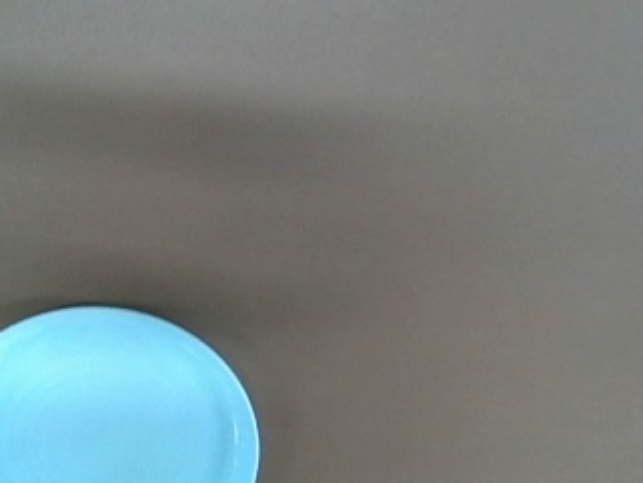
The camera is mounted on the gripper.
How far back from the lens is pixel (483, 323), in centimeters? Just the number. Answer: 46.3
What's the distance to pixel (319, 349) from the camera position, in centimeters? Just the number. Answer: 44.8
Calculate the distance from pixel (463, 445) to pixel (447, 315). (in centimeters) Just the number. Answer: 8.8
